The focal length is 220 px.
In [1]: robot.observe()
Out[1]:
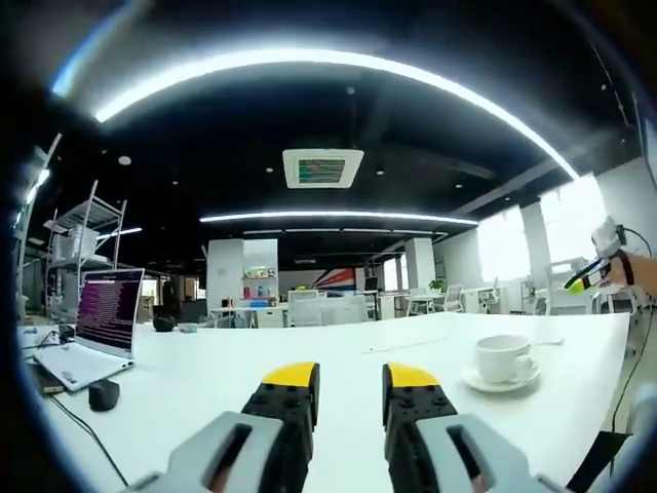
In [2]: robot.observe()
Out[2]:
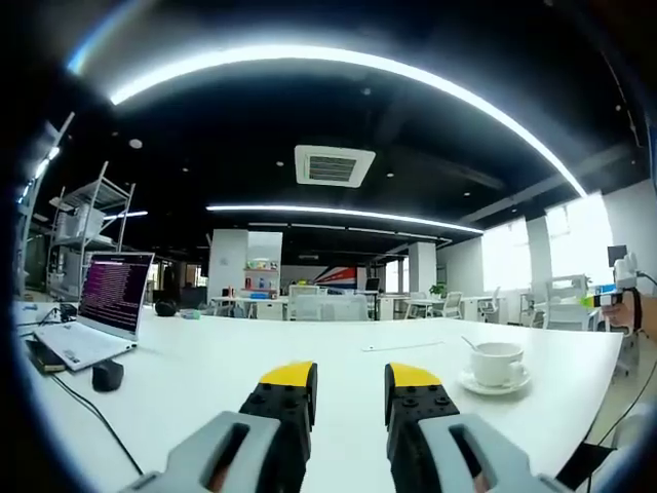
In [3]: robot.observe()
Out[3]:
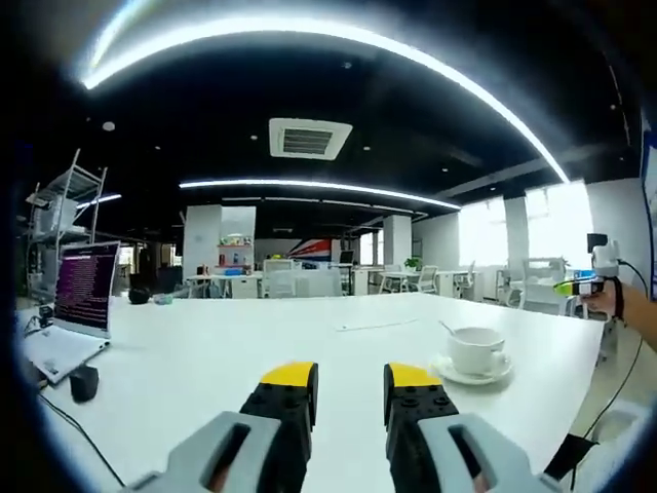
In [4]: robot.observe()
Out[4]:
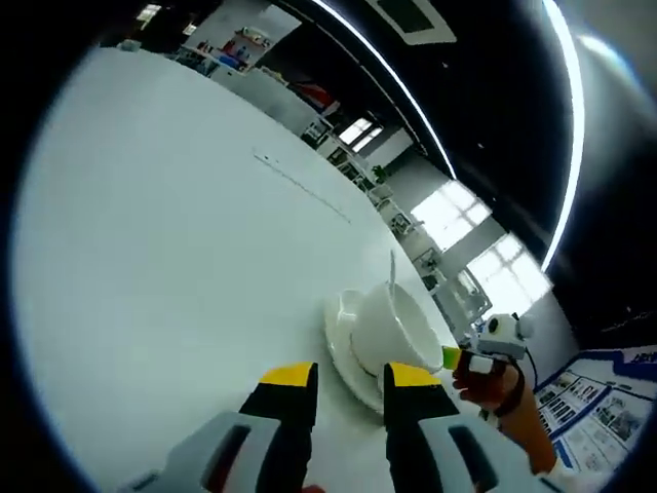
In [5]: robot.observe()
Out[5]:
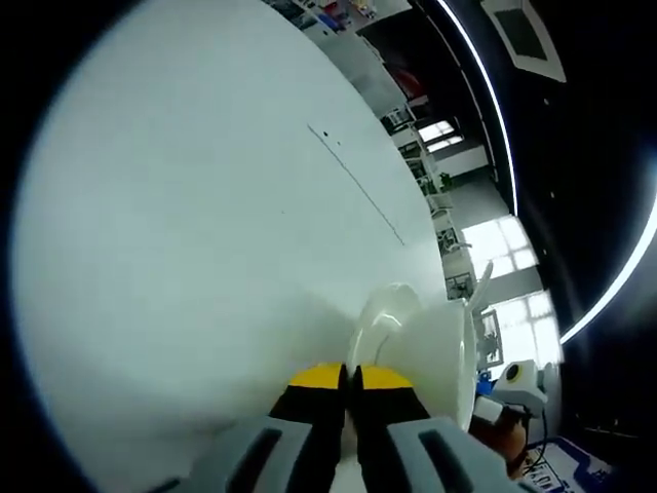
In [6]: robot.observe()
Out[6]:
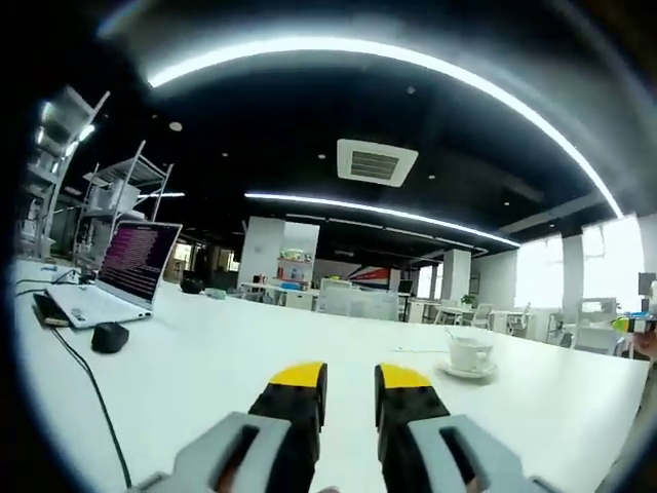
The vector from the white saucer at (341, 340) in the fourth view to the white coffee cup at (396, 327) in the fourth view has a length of 0.2 ft.
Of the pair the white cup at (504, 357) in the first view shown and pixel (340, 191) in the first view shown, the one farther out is pixel (340, 191) in the first view shown.
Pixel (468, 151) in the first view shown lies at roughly 8.0 ft from the camera.
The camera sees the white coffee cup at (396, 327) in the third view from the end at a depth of 0.5 ft.
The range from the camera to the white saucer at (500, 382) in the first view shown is 0.8 ft.
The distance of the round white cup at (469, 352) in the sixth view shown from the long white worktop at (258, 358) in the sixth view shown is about 1.3 ft.
